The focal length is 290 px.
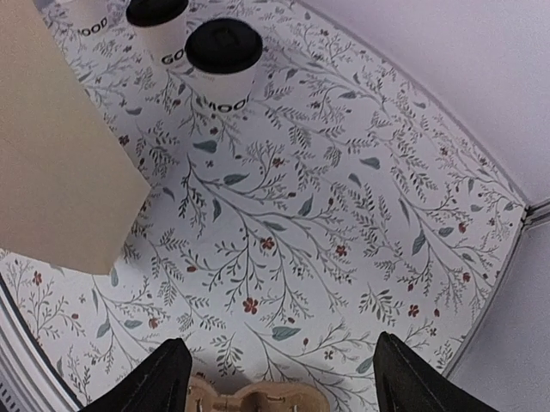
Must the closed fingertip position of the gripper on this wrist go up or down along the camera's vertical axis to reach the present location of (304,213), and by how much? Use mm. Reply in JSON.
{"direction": "up", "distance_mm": 41}

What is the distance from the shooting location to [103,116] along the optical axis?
1.227 ft

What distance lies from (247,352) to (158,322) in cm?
10.7

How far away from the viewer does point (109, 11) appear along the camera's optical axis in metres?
0.455

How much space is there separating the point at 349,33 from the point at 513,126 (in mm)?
345

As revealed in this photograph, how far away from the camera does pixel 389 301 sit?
0.334 meters

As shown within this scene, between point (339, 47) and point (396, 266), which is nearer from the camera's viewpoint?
point (396, 266)

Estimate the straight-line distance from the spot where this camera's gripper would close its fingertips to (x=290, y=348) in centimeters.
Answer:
24.1

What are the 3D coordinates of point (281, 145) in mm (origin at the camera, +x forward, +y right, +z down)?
(385, 7, -78)

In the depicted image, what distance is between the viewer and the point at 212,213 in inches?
13.66

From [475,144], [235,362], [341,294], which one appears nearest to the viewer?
[235,362]

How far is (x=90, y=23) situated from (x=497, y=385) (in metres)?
0.847

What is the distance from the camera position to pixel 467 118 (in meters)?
0.438

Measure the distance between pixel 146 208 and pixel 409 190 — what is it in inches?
13.90

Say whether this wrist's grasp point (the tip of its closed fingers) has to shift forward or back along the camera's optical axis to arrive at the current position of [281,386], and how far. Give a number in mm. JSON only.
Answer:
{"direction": "forward", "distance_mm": 161}

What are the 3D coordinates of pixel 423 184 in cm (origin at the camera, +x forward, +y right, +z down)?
(39.2, 21.5, -2.9)

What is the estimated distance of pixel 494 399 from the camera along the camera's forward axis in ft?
0.763

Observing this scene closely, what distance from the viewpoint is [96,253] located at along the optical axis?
0.252 m

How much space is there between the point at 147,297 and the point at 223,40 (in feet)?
0.995

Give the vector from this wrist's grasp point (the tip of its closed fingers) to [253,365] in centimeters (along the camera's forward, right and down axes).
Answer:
(20.3, -2.7, 13.0)

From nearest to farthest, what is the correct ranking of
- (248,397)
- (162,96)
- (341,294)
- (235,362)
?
(248,397), (235,362), (341,294), (162,96)

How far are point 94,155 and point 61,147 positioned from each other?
3.8 centimetres

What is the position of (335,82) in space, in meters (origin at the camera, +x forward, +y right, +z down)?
(0.432, 0.094, -0.193)

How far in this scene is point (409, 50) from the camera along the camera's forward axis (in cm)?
43.6

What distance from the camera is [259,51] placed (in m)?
0.296

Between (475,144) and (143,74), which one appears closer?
(143,74)

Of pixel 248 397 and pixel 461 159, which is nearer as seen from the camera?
pixel 248 397
